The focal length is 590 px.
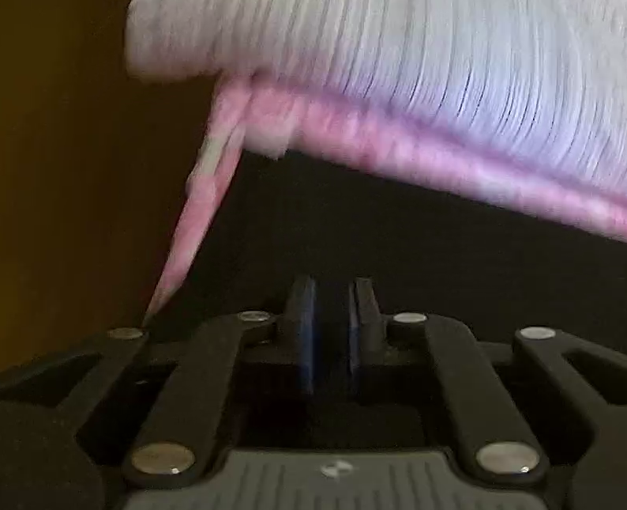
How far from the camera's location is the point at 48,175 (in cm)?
107.6

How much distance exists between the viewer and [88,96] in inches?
47.28

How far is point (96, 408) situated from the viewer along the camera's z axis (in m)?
0.075

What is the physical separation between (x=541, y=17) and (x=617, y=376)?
0.633m

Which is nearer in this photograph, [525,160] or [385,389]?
[385,389]

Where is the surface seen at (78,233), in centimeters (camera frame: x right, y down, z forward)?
(-43.4, -2.8, 103.8)

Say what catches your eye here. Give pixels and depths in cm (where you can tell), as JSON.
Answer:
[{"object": "black garment", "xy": [426, 252]}, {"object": "folded white ribbed duvet", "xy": [503, 22], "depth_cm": 58.6}]

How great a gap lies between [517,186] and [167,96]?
0.902 m

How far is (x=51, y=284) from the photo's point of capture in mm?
972

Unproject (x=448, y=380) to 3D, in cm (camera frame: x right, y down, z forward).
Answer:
(1.9, 1.8, 8.2)

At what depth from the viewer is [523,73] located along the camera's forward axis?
57.4 cm

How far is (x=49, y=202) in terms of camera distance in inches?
41.23

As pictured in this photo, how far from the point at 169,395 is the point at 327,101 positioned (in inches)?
20.72

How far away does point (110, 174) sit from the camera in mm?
1123

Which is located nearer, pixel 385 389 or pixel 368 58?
pixel 385 389

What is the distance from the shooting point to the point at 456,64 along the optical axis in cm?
56.2

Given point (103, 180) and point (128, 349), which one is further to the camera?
point (103, 180)

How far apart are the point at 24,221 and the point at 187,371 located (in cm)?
106.6
